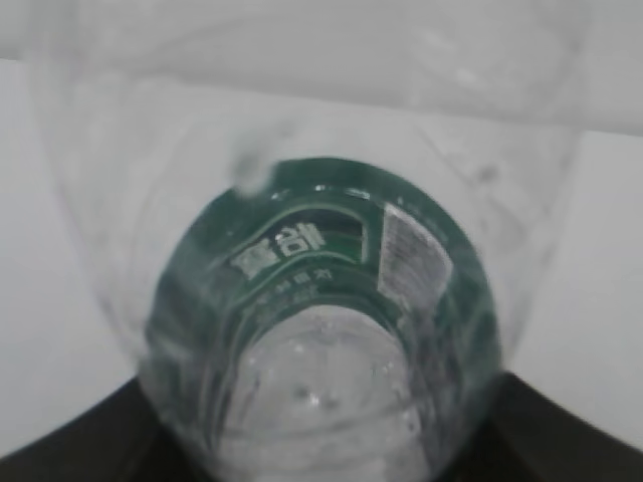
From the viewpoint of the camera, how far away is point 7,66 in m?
0.367

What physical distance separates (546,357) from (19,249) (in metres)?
0.220

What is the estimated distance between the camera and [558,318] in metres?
0.199

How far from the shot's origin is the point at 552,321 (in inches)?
7.78

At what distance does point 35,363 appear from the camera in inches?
6.73

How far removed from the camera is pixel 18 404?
0.158 m

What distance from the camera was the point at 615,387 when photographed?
0.571ft

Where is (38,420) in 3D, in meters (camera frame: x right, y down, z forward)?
(-0.088, 0.061, 0.154)

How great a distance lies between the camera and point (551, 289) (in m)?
0.212

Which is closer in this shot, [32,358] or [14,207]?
[32,358]

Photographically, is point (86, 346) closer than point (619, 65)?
Yes

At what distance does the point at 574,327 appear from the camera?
19.5 centimetres

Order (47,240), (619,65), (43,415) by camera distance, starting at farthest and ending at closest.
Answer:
(619,65)
(47,240)
(43,415)

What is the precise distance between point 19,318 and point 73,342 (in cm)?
2.6

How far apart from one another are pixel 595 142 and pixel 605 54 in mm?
57

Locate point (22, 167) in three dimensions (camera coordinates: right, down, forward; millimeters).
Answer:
(-162, -30, 268)

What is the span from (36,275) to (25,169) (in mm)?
90

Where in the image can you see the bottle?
(322,330)
